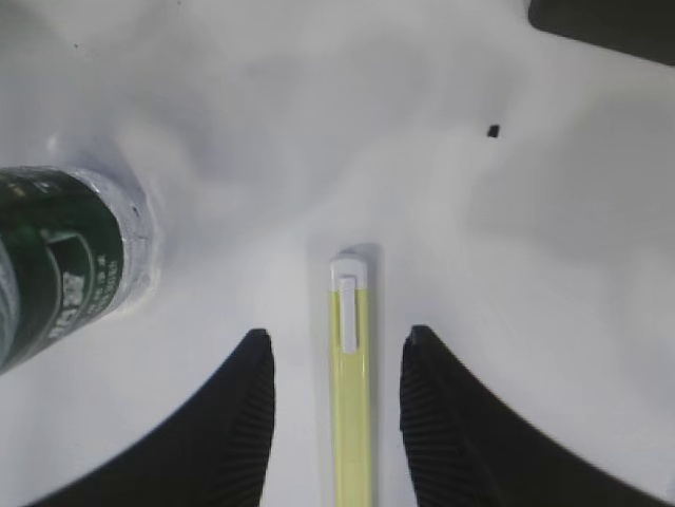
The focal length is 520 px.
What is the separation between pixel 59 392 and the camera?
226 mm

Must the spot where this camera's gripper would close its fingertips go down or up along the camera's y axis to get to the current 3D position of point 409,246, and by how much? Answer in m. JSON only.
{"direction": "up", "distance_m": 0.021}

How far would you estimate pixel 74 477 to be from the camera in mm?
232

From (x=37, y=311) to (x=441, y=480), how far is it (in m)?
0.113

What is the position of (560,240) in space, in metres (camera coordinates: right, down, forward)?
(0.082, 0.002, 0.193)

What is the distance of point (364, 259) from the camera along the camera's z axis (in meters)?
0.200

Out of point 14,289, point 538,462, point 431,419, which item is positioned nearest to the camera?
point 538,462

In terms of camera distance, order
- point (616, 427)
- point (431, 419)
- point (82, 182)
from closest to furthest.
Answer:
point (431, 419) → point (82, 182) → point (616, 427)

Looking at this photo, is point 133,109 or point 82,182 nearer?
point 82,182

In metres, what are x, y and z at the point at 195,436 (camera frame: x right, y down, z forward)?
(-0.021, 0.029, 0.075)

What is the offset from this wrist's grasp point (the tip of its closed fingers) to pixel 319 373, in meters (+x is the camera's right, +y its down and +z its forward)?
(-0.007, 0.031, 0.090)

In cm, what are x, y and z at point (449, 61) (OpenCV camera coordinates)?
(4.0, -6.2, 18.9)

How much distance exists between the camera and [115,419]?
0.739 feet

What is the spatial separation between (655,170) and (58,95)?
0.227m

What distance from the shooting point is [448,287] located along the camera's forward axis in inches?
7.88

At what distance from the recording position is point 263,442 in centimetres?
10.2

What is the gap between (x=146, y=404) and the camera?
22.2cm

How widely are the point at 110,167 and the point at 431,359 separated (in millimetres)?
163

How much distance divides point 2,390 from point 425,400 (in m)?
0.216

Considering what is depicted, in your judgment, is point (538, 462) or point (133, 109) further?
point (133, 109)

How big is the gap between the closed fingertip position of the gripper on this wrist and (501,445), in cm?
5.4

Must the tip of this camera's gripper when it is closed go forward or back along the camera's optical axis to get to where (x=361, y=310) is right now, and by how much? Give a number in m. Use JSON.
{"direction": "forward", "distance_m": 0.072}

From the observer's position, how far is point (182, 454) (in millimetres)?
71

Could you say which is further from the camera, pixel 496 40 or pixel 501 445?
pixel 496 40

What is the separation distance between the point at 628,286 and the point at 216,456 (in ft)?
0.572

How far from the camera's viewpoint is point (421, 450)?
0.099 m

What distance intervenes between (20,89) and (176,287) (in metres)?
0.100
